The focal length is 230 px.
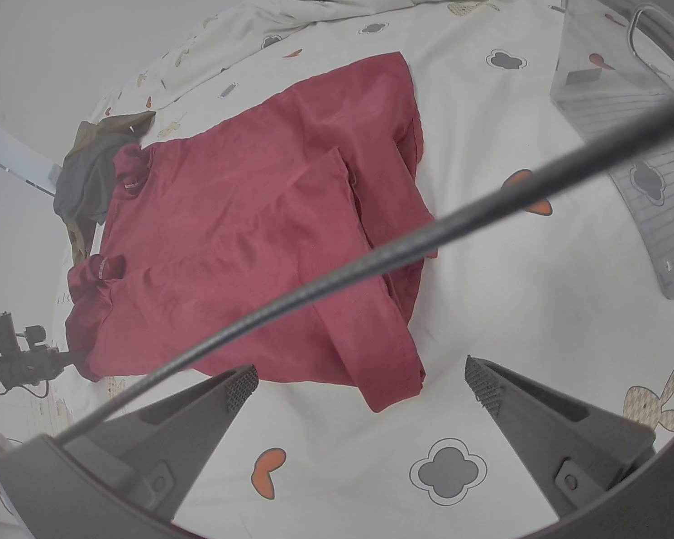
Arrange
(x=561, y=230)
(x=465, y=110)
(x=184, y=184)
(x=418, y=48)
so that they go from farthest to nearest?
(x=184, y=184) → (x=418, y=48) → (x=465, y=110) → (x=561, y=230)

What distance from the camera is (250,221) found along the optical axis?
210 mm

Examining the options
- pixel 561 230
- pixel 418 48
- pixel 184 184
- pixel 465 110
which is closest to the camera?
pixel 561 230

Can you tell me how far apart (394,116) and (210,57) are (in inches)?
22.26

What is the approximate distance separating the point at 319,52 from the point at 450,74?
0.220m

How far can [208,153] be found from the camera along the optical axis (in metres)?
0.285

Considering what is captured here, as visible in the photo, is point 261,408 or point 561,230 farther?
point 261,408

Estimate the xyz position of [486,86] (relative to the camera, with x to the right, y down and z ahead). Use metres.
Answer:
(0.140, -0.175, 0.157)

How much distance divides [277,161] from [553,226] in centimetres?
24.7

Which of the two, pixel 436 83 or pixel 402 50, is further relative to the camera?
pixel 402 50

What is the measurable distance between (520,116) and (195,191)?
1.201 feet

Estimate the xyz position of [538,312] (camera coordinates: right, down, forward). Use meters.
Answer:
(0.121, 0.028, 0.111)

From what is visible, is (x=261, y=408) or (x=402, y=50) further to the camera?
(x=402, y=50)

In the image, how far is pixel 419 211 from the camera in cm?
14.7

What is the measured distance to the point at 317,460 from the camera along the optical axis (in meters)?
0.143

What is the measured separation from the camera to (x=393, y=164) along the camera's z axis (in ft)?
0.518

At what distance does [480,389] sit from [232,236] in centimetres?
22.2

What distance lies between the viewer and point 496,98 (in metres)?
0.151

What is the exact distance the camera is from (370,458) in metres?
0.131

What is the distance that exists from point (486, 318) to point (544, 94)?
0.726 ft

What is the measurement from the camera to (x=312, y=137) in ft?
0.667

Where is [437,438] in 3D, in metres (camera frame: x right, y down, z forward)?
(0.059, 0.105, 0.119)

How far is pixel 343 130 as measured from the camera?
175mm
